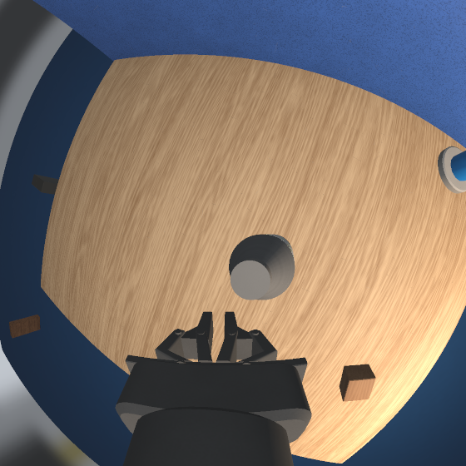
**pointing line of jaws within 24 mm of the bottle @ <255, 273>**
no

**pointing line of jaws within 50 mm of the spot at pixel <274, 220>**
no

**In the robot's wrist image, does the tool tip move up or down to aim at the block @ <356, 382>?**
down

